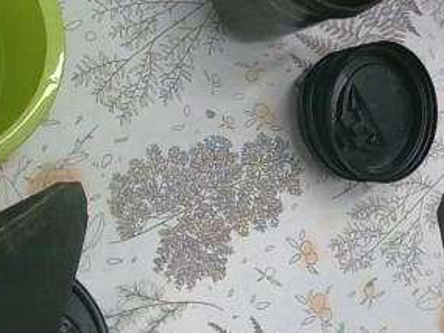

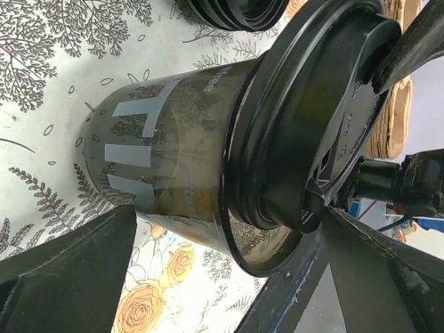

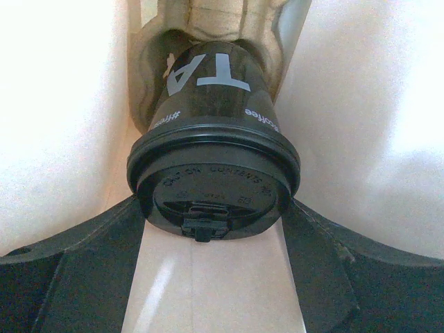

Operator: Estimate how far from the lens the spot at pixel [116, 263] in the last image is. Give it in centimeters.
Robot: 10.5 cm, roughly.
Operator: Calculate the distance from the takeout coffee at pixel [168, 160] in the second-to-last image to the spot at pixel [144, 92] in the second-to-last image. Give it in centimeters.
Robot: About 4.2 cm.
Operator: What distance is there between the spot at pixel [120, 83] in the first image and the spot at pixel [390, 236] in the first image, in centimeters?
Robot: It comes to 22.0 cm.
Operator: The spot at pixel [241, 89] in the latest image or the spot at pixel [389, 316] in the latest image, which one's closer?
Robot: The spot at pixel [389, 316] in the latest image is closer.
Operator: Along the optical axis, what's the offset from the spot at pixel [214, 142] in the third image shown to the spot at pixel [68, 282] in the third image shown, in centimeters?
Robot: Something like -4.0 cm.
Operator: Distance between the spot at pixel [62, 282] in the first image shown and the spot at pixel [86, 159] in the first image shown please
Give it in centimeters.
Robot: Somewhere around 21.9 cm.
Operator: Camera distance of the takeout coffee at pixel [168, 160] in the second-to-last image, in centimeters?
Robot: Looks like 12.6 cm.
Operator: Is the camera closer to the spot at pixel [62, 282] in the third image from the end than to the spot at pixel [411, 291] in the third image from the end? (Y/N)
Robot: Y
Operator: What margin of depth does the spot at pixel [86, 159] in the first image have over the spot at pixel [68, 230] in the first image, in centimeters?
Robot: 20.9 cm, approximately.
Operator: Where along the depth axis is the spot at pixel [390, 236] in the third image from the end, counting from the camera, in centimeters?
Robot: It's roughly 43.9 cm from the lens.
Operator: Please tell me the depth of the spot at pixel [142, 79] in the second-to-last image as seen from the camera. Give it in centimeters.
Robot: It's 19.4 cm away.
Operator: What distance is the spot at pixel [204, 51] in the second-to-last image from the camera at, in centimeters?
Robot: The spot at pixel [204, 51] in the second-to-last image sits about 23.1 cm away.
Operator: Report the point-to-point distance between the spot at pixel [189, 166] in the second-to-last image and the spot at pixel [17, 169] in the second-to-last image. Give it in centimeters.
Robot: Straight line: 8.1 cm.
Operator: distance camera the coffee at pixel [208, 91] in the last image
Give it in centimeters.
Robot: Its depth is about 13.4 cm.
